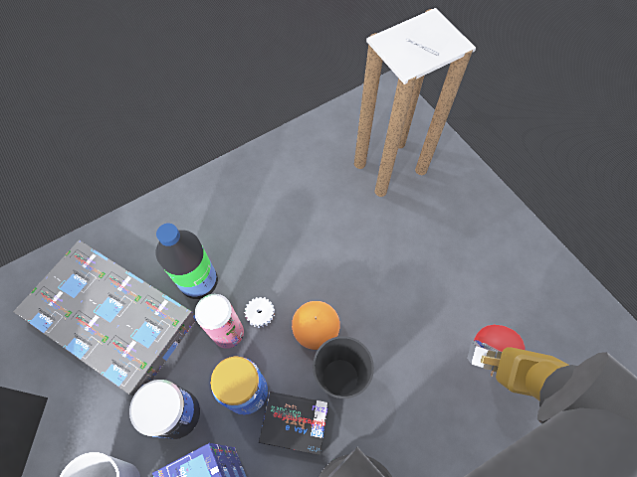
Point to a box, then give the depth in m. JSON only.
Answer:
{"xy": [294, 422], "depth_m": 0.715}

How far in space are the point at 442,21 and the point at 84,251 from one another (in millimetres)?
689

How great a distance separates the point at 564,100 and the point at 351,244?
1516 millimetres

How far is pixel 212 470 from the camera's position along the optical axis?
0.541 metres

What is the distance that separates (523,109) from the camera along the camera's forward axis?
6.227ft

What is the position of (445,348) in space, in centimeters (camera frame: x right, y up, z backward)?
(21.3, -18.4, -79.2)

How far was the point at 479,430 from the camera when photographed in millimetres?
738

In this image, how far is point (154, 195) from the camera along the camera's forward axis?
3.014 feet

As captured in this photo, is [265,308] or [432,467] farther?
[265,308]

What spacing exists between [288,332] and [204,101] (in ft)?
4.529

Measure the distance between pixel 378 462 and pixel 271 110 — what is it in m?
1.494

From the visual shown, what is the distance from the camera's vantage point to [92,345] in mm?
749

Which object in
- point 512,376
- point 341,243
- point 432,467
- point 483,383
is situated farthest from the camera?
point 341,243

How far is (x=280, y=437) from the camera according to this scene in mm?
706

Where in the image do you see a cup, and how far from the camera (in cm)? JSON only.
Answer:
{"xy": [342, 367], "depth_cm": 77.5}

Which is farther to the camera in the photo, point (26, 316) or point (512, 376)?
point (26, 316)

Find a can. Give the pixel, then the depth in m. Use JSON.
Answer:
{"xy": [219, 320], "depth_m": 0.675}

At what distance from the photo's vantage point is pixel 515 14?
2.133 meters

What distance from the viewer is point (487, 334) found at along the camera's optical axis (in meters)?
0.669

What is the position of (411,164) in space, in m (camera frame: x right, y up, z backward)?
(0.187, 0.149, -0.951)
